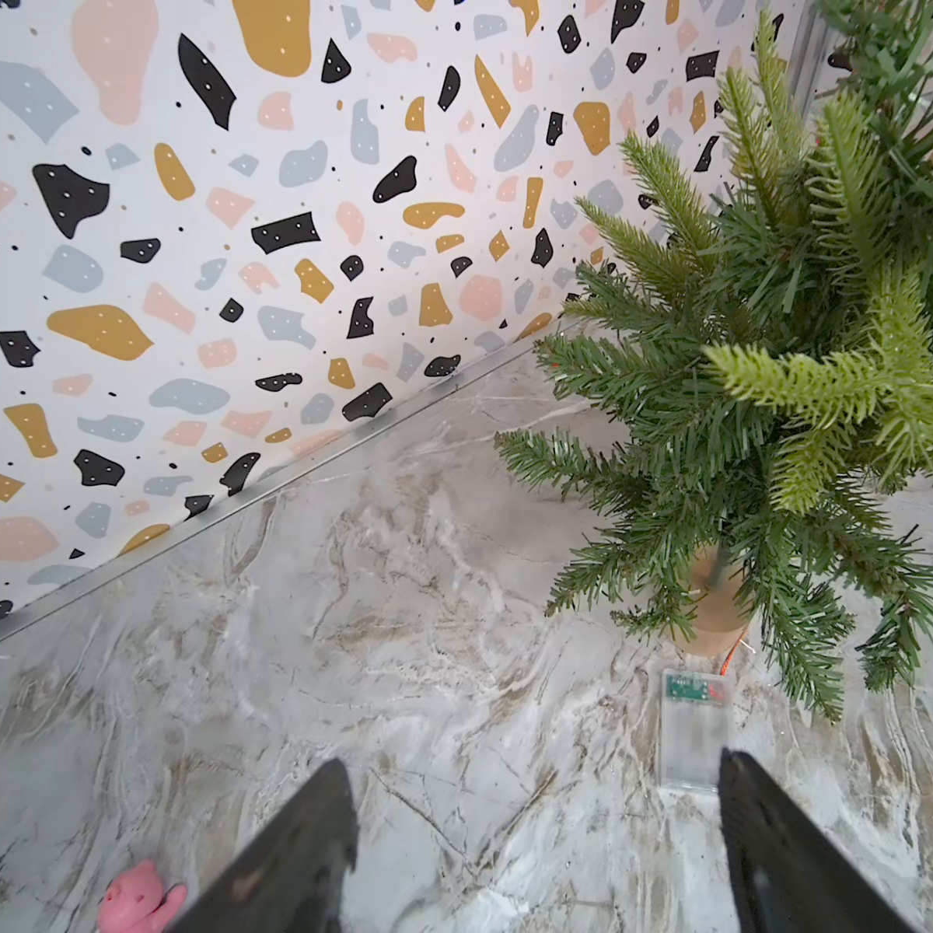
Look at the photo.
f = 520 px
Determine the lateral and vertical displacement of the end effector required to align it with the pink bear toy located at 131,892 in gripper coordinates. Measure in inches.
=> left: 10.2 in, down: 10.9 in
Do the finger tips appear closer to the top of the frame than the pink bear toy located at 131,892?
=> yes
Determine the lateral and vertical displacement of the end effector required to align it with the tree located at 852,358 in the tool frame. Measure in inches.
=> right: 3.5 in, up: 2.0 in
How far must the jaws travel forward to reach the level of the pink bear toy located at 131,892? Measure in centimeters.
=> 12.5 cm
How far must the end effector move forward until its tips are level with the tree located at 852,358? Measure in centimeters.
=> 8.7 cm
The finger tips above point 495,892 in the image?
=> yes
